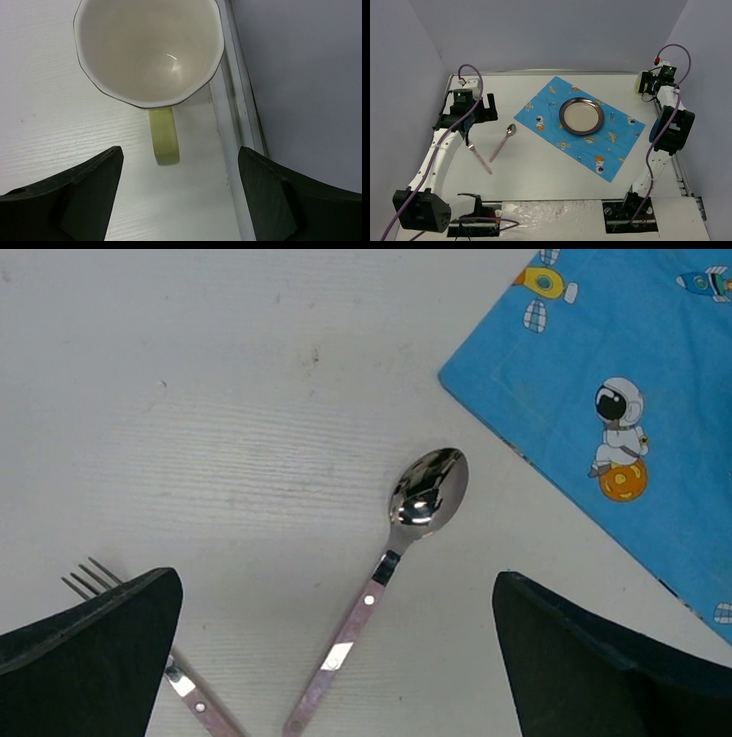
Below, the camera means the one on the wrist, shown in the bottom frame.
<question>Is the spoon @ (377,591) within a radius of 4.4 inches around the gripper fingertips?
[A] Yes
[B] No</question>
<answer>[B] No</answer>
